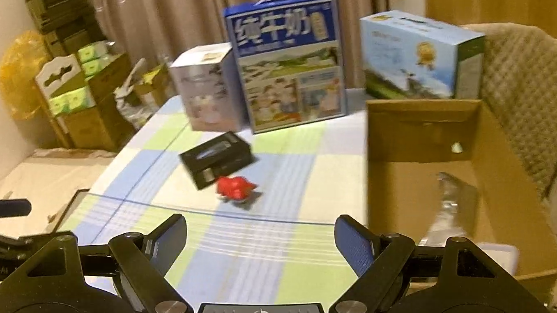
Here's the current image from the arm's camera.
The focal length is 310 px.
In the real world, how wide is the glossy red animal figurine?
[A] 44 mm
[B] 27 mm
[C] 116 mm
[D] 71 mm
A
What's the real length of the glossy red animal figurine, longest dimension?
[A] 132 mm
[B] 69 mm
B
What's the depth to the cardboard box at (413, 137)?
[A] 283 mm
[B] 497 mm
B
